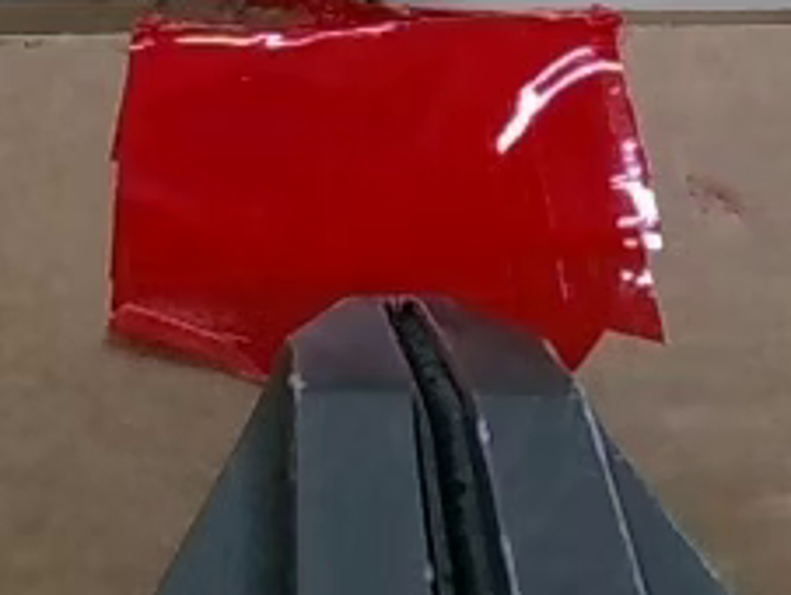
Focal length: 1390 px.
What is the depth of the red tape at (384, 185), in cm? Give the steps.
Physical span ≈ 4.9 cm
Endpoints: (113, 185), (652, 185)
Span in pixels = 652 - 113 = 539 px
Depth = focal length * physical span / span in pixels = 1390 * 4.9 / 539 = 12.6 cm
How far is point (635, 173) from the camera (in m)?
0.124
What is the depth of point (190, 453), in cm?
10.9
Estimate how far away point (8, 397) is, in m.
0.115
